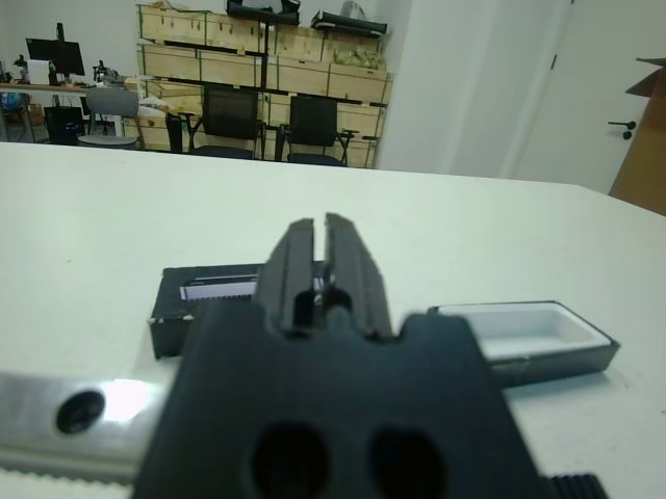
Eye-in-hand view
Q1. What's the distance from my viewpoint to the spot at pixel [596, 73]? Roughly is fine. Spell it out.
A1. Two hundred centimetres.

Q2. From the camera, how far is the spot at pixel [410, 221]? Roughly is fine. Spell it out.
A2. Forty centimetres.

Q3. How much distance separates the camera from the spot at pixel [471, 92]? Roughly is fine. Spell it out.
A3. Two hundred forty-eight centimetres.

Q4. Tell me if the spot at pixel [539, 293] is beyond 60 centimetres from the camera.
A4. No.

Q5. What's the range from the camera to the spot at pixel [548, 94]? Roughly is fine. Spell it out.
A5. Two hundred thirty-eight centimetres.

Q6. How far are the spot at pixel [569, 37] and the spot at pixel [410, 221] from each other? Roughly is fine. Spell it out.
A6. Two hundred ninety-four centimetres.

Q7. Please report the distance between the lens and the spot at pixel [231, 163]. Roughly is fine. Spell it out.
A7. Fifty-nine centimetres.

